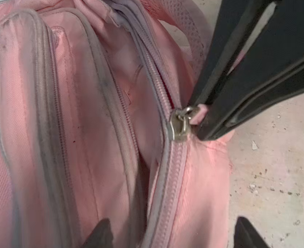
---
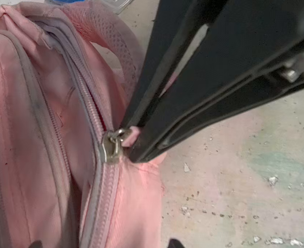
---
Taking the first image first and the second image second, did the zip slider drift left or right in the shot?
left
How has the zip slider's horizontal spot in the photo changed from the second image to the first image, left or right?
right
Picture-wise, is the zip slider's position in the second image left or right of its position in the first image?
left
